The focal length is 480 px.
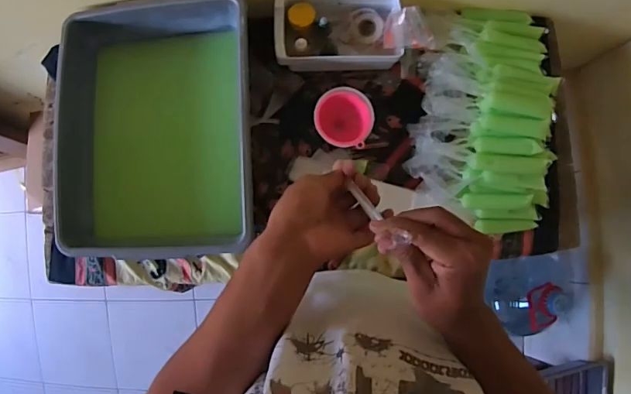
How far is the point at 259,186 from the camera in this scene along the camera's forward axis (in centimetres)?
76.6

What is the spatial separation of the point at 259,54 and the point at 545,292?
2.765ft

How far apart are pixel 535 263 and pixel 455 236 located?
107.2 cm

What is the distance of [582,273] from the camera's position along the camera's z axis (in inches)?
46.23

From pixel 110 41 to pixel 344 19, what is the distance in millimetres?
407

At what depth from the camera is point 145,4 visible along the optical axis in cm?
68.3

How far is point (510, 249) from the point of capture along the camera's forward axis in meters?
0.788

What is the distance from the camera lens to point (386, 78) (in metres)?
0.788

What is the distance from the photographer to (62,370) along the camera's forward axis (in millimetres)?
1454

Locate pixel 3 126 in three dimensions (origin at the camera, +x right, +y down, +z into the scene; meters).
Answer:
(-0.852, -0.185, 1.087)

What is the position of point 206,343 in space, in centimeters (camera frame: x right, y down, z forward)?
(-9.8, 13.2, 40.5)

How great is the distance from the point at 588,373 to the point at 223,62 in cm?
124.2

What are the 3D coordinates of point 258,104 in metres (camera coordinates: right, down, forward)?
(-0.094, -0.153, 0.776)

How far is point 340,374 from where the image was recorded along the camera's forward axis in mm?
357

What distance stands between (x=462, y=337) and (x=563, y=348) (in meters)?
1.071

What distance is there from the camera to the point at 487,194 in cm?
75.0

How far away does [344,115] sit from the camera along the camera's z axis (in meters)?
0.733

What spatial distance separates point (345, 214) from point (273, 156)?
28.7cm
